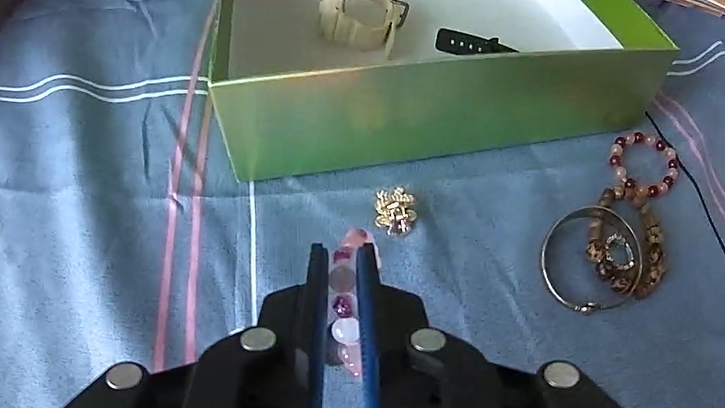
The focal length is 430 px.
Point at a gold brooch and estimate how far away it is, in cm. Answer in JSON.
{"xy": [395, 215], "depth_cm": 21.2}
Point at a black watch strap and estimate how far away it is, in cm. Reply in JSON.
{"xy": [458, 43], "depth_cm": 30.0}
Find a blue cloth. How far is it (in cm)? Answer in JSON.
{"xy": [55, 221], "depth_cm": 21.7}
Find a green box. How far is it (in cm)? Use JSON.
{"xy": [297, 107], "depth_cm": 19.9}
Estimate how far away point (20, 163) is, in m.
0.247
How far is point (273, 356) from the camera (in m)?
0.075
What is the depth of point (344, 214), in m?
0.225
